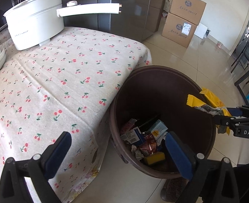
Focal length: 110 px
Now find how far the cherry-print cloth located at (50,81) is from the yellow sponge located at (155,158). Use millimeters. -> 360 mm.
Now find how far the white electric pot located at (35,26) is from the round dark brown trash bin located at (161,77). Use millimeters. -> 410 mm.
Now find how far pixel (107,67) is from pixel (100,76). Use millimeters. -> 26 mm.
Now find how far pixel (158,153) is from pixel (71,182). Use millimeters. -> 287 mm.
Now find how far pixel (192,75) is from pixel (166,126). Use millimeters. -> 581 mm.
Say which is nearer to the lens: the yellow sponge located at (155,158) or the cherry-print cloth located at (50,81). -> The cherry-print cloth.
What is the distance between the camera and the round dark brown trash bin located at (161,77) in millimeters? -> 292 mm.
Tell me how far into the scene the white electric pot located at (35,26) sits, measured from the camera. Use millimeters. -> 197 mm.
